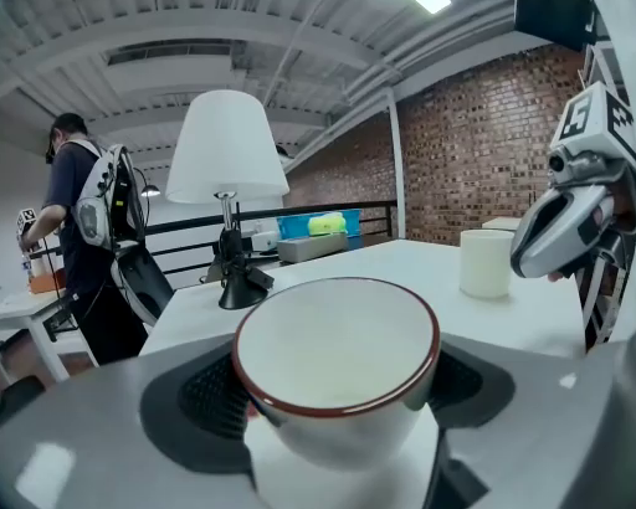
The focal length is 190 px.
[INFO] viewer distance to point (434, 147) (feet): 6
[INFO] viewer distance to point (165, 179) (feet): 13
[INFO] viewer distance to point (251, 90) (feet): 7
